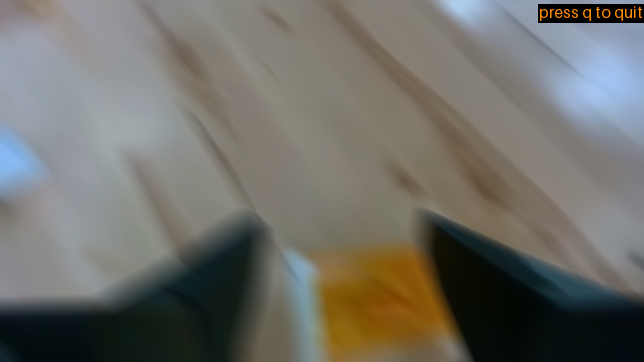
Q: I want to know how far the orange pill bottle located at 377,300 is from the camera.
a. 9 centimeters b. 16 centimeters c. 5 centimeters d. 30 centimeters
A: b.
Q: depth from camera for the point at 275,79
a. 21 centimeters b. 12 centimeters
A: a.
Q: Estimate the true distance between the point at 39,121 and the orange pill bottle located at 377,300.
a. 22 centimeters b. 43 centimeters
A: a.
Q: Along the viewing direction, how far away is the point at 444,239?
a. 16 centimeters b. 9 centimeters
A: b.
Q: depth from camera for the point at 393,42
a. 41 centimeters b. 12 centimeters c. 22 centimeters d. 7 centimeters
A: c.
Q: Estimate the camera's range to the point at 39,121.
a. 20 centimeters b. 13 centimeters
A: a.
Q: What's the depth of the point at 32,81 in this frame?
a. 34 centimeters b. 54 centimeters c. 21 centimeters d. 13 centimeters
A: c.
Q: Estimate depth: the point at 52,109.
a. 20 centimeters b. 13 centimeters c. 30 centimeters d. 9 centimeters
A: a.
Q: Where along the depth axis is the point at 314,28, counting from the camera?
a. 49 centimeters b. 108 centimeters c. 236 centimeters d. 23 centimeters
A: d.
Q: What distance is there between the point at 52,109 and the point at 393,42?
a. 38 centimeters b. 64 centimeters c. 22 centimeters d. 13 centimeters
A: c.
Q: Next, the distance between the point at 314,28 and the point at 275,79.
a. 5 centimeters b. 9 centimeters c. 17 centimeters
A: a.
